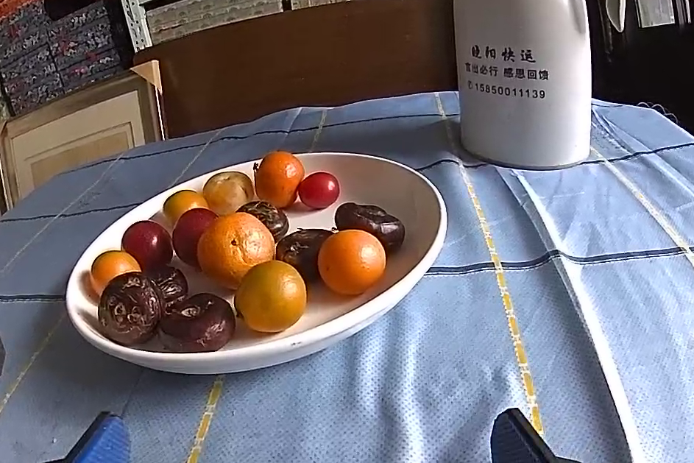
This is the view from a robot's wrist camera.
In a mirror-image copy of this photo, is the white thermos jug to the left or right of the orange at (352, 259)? left
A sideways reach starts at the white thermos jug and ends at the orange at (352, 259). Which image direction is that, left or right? left
